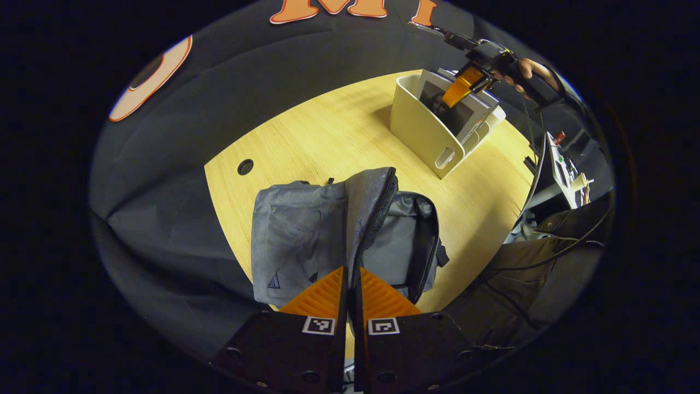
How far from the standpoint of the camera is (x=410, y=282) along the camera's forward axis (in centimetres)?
30.7

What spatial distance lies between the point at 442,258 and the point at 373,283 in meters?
0.297

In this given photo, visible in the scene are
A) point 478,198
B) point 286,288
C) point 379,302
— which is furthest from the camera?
point 478,198

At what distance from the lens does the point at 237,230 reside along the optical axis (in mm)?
369

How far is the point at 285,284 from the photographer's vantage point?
0.282m

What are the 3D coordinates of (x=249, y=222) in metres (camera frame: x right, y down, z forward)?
(-0.243, 0.059, 0.376)

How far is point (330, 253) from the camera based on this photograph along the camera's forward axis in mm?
318

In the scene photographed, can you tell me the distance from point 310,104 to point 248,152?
0.284m

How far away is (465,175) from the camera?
42.0cm

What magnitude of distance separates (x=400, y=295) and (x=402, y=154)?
422mm

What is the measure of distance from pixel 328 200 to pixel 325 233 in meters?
0.079

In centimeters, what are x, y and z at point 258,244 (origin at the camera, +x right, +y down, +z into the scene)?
(-18.3, 10.0, 31.4)

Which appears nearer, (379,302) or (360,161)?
(379,302)

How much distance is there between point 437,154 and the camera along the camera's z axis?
370 millimetres

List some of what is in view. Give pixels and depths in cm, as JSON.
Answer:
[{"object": "schoolbag", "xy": [295, 230], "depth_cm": 33.2}]

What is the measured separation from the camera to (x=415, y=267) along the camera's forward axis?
1.039ft

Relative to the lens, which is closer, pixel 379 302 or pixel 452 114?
pixel 379 302

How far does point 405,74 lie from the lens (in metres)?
0.606
